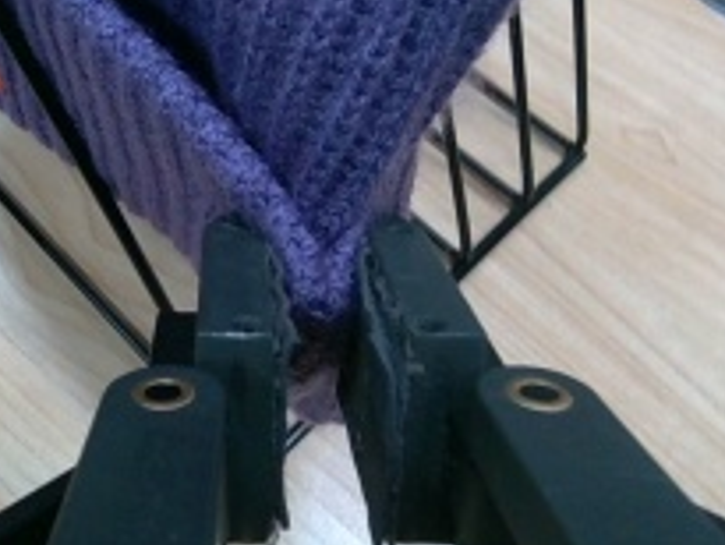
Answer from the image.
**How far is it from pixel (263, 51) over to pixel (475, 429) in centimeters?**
5.3 cm.

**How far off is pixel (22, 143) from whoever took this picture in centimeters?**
24.9 cm.

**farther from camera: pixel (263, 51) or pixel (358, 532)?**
Pixel (358, 532).

